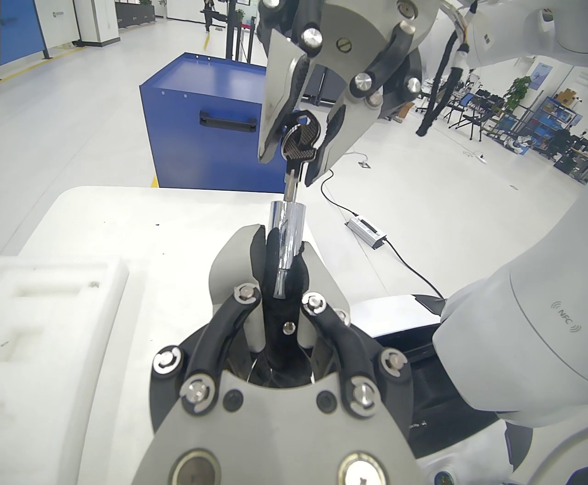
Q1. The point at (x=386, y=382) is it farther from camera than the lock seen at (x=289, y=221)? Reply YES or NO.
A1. NO

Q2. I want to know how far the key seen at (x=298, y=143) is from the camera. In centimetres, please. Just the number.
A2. 10.6

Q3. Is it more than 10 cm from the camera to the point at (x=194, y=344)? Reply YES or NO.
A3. NO

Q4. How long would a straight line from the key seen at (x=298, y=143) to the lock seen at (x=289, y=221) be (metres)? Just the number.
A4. 0.039

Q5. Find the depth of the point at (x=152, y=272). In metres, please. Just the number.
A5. 0.401

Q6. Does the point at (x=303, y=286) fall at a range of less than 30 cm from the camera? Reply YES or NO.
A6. YES

